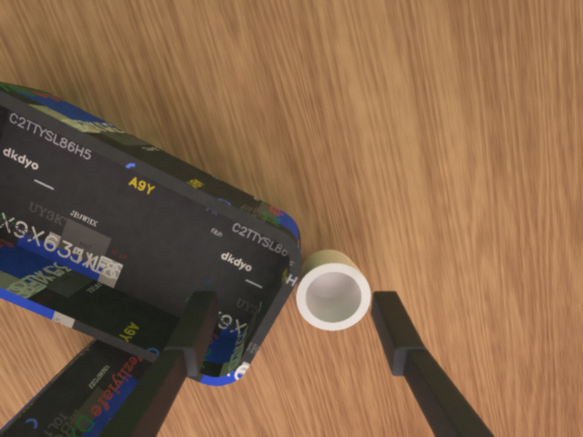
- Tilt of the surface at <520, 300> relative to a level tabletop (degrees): 0
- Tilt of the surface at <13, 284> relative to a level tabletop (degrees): 90
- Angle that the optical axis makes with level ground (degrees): 76
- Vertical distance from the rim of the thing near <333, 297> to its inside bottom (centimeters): 2.2
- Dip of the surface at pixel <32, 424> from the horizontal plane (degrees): 90
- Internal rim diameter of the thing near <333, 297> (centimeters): 2.9
